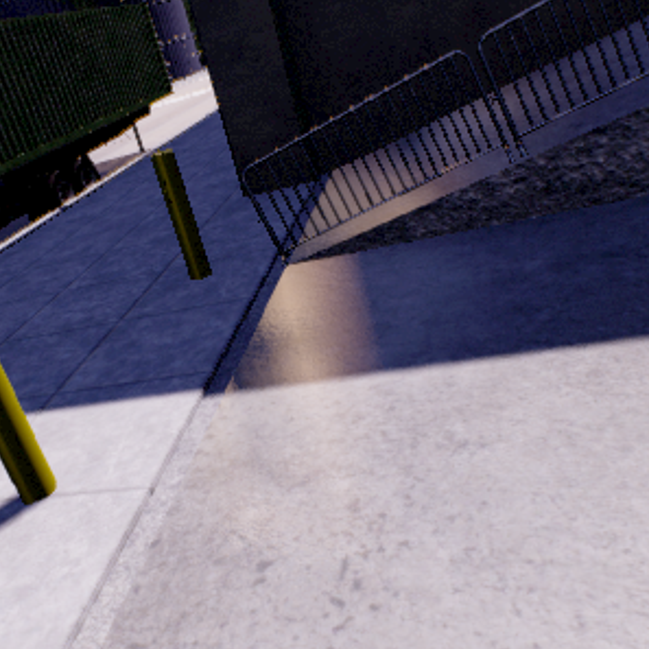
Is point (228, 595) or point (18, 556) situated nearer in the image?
point (228, 595)

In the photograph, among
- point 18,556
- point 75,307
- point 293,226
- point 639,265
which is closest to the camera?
point 18,556

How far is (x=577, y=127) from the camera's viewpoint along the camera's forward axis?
585 cm

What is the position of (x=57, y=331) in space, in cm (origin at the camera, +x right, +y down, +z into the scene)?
(-246, 7, 615)

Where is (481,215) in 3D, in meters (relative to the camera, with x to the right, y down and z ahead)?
(1.24, -0.87, 5.98)

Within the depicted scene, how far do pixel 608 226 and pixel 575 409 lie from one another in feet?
7.95

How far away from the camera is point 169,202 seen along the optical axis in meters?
6.13

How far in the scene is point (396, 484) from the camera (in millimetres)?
3172

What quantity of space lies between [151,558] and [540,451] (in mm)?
1782

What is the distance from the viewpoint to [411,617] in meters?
2.47

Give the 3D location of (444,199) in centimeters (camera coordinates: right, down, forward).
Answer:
(94, -100, 596)

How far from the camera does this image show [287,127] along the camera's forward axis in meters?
8.83

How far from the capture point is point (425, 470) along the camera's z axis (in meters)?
3.22

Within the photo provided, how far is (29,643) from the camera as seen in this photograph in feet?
8.64

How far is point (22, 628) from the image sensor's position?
272 centimetres

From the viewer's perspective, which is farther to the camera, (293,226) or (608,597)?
(293,226)

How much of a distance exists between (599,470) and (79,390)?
3398mm

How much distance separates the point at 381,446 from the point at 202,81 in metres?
48.0

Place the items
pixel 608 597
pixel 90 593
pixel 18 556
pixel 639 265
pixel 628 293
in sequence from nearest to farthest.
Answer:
pixel 608 597 < pixel 90 593 < pixel 18 556 < pixel 628 293 < pixel 639 265

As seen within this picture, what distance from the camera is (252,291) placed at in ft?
19.2

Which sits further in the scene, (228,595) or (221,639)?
(228,595)

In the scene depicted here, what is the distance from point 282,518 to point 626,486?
1.39m

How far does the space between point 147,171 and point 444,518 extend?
12.4 meters
